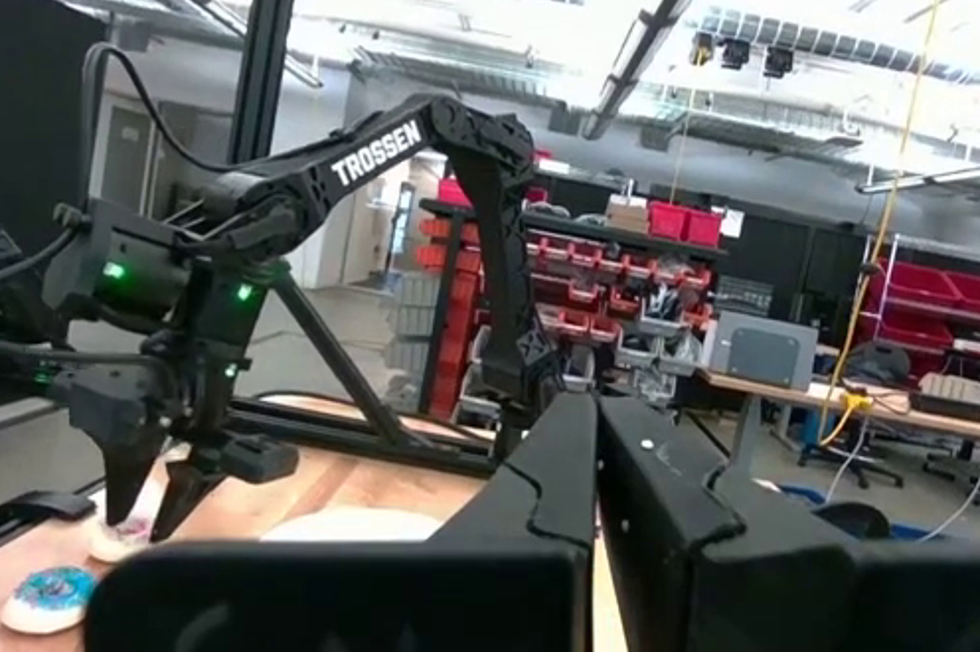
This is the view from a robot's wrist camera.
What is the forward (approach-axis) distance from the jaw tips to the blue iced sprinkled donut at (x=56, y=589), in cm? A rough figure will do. Along the tool axis, the blue iced sprinkled donut at (x=56, y=589) sits beyond the tool tip by 21 cm.
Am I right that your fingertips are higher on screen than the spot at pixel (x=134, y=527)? Yes.
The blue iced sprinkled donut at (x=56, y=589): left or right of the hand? Relative to my fingers, the blue iced sprinkled donut at (x=56, y=589) is on my left.
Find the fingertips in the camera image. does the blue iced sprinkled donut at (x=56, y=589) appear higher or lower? The blue iced sprinkled donut at (x=56, y=589) is lower in the camera image.
